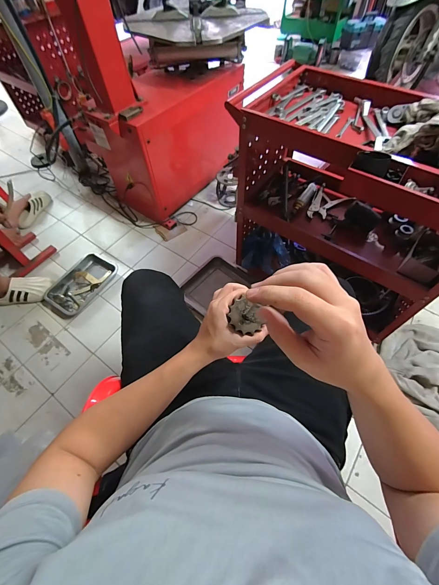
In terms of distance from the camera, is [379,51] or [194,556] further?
[379,51]

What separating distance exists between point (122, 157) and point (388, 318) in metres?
1.372

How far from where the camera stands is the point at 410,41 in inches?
43.12

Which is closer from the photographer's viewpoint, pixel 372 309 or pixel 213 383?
pixel 213 383

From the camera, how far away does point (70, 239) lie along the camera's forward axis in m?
1.393

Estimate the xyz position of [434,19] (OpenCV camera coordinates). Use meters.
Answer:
(0.845, -1.073, 1.025)

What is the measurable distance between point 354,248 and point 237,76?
1042 mm

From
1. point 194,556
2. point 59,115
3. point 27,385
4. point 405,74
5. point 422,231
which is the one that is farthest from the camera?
point 59,115

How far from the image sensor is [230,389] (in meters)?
0.443

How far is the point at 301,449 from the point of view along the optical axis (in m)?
0.340

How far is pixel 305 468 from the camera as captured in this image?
0.313m

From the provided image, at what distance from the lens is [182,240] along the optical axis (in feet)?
4.504

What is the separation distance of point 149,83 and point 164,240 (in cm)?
74.7

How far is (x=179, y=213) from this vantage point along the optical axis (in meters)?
1.468

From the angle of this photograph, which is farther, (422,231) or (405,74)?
(405,74)

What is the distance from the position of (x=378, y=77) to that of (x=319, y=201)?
0.662 metres

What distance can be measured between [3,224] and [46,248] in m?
0.198

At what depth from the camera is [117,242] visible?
54.74 inches

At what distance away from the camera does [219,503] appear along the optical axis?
228 mm

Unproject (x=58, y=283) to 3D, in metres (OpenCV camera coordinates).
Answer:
(-0.748, -0.040, 1.214)

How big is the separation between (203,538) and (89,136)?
1.589 meters

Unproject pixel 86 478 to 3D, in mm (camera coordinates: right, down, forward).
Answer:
(-154, 215, 303)

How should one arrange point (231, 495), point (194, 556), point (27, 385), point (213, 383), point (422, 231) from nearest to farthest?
point (194, 556), point (231, 495), point (213, 383), point (422, 231), point (27, 385)
